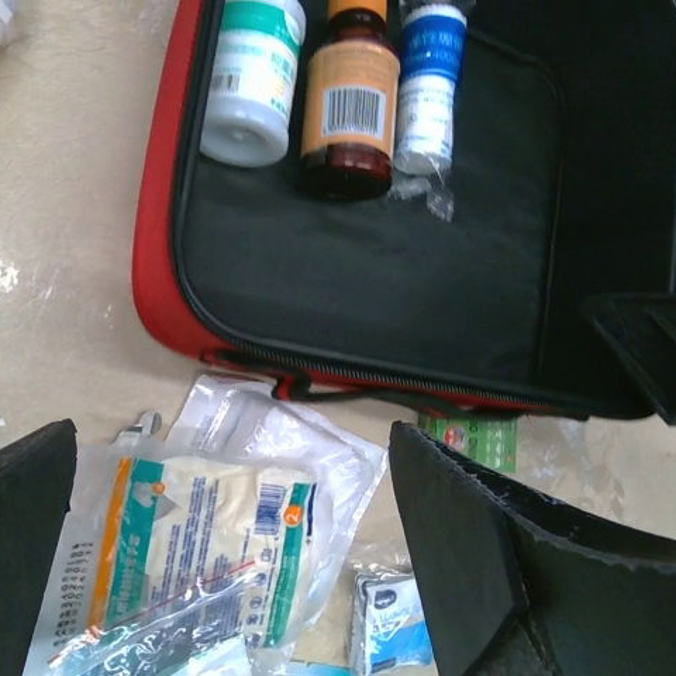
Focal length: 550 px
The forward distance from the fingertips along the approach axis to the amber bottle seen at (x=354, y=71) is 6.8 inches.
To line the gripper up with the green packet seen at (x=487, y=442), it needs to move 5.4 inches right.
The off-center distance of the amber bottle seen at (x=354, y=71) from the gripper centerline is 2.0 inches right.
To line the gripper up with the white bottle seen at (x=262, y=31), it needs to move 0.4 inches right.
The fingertips would draw even with the white bottle seen at (x=262, y=31) after a forward move of 6.7 inches.
Only counting the approach direction, the green packet seen at (x=487, y=442) is forward of the fingertip plane by 3.2 inches.
